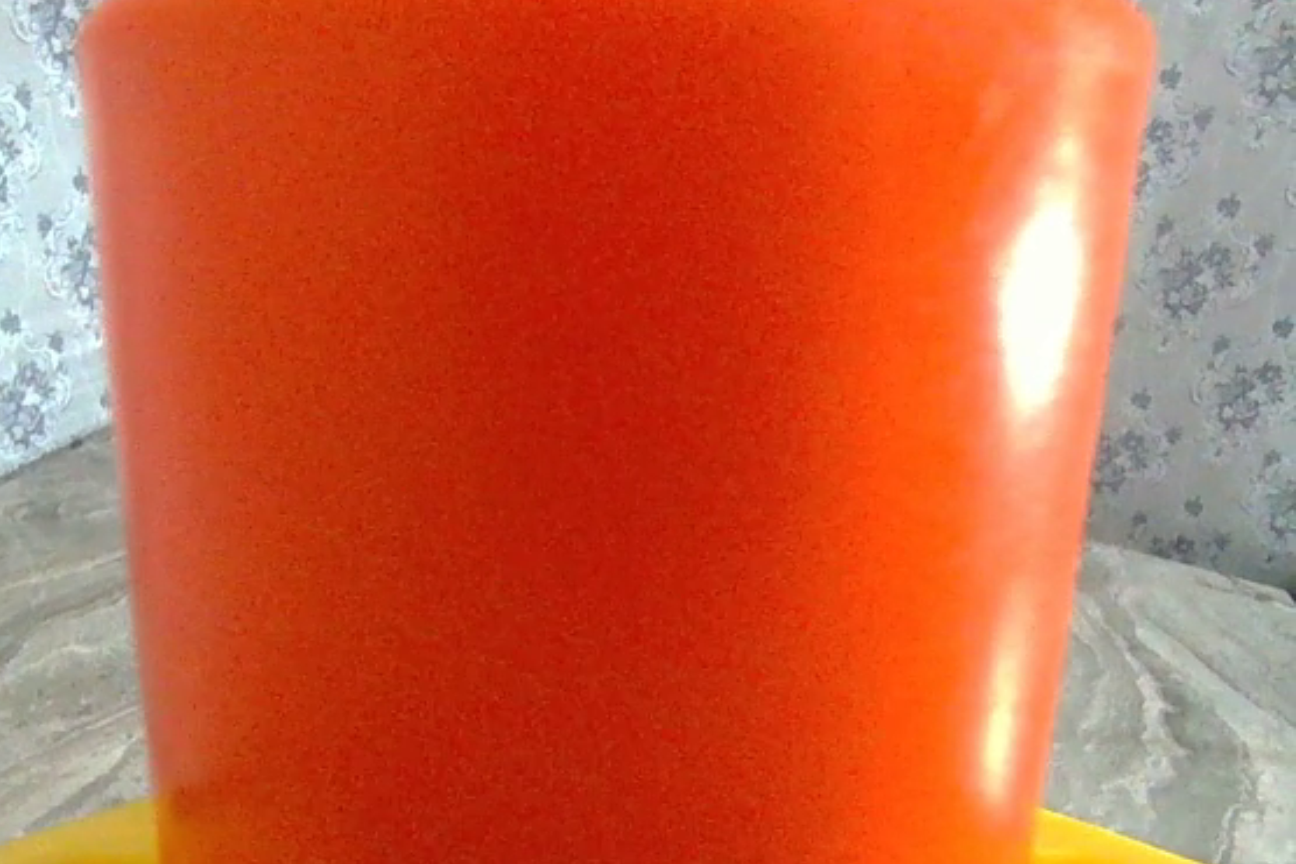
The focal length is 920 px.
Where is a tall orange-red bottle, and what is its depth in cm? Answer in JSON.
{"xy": [609, 287], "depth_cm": 4.1}
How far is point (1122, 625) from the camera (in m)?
0.506
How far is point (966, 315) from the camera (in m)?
0.043
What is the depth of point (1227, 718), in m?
0.442
